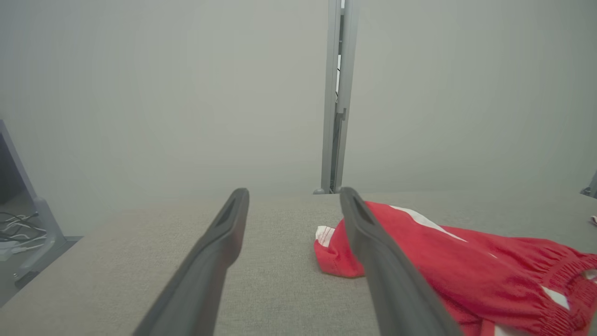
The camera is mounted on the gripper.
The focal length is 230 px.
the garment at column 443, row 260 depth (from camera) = 0.22 m.
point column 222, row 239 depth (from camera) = 0.08 m.
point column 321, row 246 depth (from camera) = 0.29 m.
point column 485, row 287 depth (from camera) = 0.20 m.
